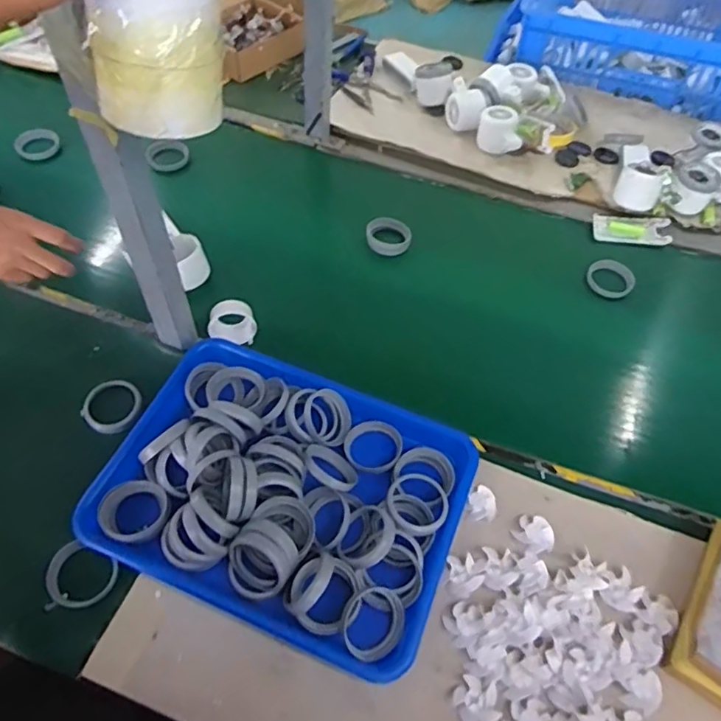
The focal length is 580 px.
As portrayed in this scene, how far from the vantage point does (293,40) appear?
106.1 centimetres

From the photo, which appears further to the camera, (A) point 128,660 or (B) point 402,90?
(B) point 402,90

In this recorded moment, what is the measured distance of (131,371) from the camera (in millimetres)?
804

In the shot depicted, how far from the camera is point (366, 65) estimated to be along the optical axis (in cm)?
107.9

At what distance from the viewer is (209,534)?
0.547 m

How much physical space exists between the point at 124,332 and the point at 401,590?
1.644 ft

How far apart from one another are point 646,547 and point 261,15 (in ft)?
3.507

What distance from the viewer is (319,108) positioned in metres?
0.887

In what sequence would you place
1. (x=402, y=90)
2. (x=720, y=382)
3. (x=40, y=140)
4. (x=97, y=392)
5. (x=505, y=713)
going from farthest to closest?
(x=402, y=90), (x=40, y=140), (x=720, y=382), (x=97, y=392), (x=505, y=713)

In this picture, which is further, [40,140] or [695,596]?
[40,140]

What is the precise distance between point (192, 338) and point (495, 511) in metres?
0.384

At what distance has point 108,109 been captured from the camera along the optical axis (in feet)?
1.273

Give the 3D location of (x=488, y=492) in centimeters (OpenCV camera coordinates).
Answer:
(13.1, 13.6, 59.8)

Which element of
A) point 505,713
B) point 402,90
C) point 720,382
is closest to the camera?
point 505,713

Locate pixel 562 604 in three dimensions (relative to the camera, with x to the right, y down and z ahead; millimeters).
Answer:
(184, 223, 532)

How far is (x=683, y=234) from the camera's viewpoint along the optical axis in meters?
0.857

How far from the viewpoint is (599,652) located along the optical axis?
521 mm

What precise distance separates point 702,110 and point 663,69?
0.389ft

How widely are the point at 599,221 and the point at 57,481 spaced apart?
0.855 metres

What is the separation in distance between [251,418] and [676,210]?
68.5cm

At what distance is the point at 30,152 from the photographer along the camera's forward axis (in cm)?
92.3

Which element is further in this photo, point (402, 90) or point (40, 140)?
point (402, 90)

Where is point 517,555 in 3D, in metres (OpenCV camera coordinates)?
(0.152, 0.189, 0.566)
